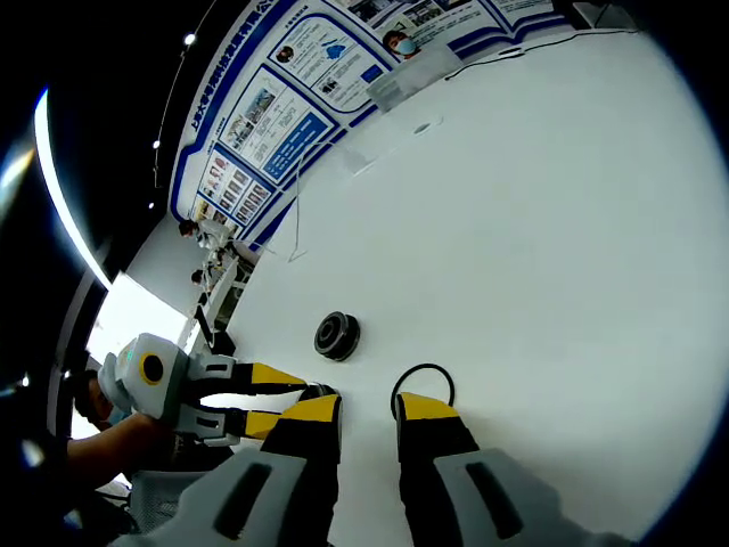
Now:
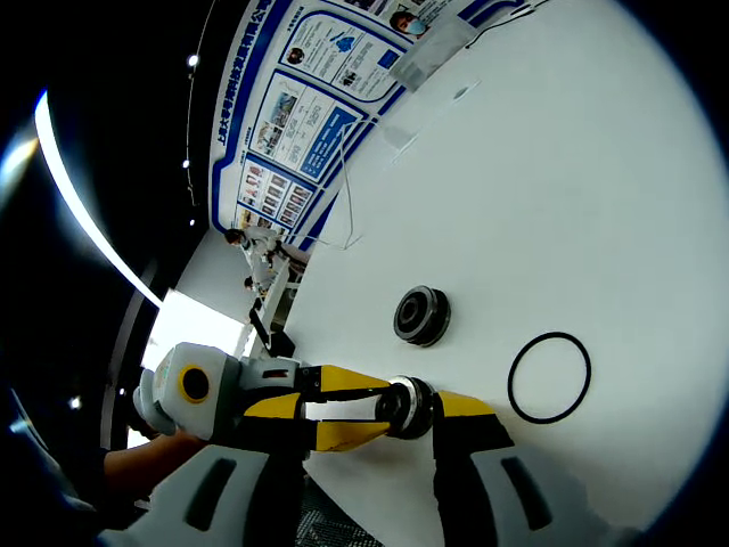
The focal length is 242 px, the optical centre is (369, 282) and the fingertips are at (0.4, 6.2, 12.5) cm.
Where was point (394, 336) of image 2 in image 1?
[313, 350]
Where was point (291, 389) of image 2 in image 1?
[228, 380]
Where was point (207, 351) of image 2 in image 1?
[164, 343]
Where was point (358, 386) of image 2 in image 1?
[279, 381]
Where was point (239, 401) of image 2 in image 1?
[186, 388]
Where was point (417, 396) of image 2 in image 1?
[329, 396]
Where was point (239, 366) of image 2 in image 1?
[188, 358]
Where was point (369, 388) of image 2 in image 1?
[289, 383]
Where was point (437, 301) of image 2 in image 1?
[348, 326]
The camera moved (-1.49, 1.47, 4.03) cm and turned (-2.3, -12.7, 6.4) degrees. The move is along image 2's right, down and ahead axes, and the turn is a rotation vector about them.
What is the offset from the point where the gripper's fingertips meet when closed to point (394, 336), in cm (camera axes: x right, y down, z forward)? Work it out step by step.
In image 1: (313, 350)
Lens distortion: too large to triangulate
Estimated depth ≈ 20.2 cm
Right of the camera = (x - centre x) × depth / focal length = (394 - 369) × 20.2 / 242 = 2.1 cm
Down from the camera = (y - centre y) × depth / focal length = (336 - 282) × 20.2 / 242 = 4.5 cm
From the fingertips = (right, down, depth) - fingertips = (2.1, 4.5, 20.2) - (0.4, 6.2, 12.5) = (1.7, -1.7, 7.7) cm
Between the fingers? no
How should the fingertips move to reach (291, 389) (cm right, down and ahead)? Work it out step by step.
In image 1: (228, 380)
Lens distortion: too large to triangulate
Estimated depth ≈ 15.2 cm
Right of the camera ≈ -5.5 cm
Down from the camera ≈ 7.5 cm
From the fingertips = (right, down, depth) - fingertips = (-5.5, 7.5, 15.2) - (0.4, 6.2, 12.5) = (-5.9, 1.3, 2.7) cm
Between the fingers? no
